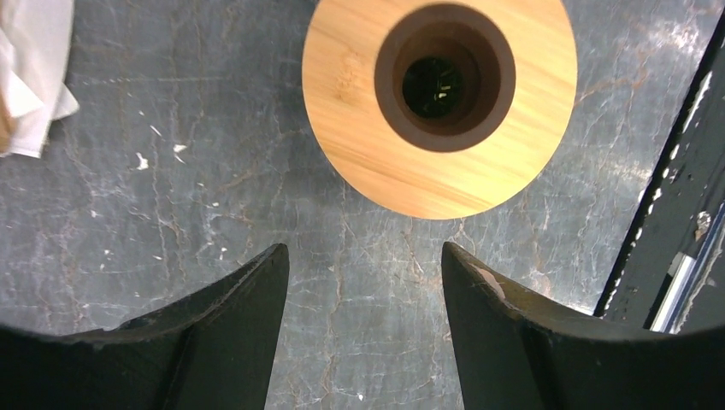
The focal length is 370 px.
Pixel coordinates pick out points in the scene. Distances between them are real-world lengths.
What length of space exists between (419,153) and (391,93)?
0.027 m

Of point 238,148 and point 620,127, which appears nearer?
point 238,148

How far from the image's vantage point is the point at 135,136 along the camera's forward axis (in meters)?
0.232

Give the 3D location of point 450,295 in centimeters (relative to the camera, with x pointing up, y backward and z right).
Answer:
(-3.2, -13.1, 2.9)

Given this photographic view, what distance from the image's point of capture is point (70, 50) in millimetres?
220

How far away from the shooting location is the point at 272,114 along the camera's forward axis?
0.788ft

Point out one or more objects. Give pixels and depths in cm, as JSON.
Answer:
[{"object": "coffee filter", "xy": [30, 69], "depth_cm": 20.8}]

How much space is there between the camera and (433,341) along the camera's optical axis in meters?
0.281

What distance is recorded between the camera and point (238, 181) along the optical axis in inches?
9.63

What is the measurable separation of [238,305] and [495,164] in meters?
0.122

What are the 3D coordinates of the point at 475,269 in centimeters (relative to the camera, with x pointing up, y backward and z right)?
(-1.9, -11.2, 3.2)

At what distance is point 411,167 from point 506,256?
0.507ft

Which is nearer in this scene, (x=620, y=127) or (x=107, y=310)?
(x=107, y=310)

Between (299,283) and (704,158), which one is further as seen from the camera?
(704,158)

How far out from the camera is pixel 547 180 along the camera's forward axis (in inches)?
10.63

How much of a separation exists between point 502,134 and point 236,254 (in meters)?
0.186

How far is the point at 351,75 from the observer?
15.1 cm

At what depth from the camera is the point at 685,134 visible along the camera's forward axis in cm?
27.7
